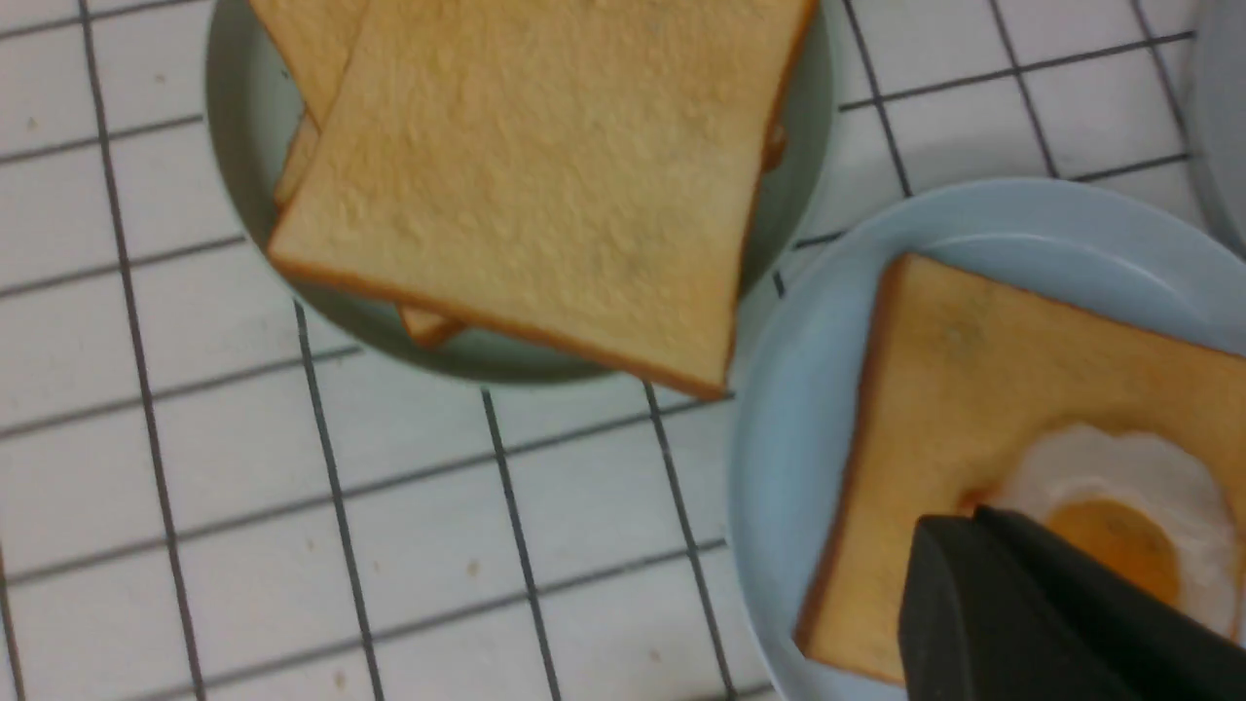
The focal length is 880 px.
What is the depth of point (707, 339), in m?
0.229
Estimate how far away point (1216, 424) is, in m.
0.261
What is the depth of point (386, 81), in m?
0.247
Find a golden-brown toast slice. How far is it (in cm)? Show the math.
Location: (526, 196)
Opposite edges: (339, 99), (755, 197)
Apparent size = √((755 − 339)² + (197 − 99)²) = 427 px
Physical size ≈ 11.7 cm
Distance = focal length × physical size ÷ apparent size = 880 × 11.7 ÷ 427 = 24.1 cm
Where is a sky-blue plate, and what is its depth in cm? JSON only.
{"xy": [1071, 241], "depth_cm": 28.2}
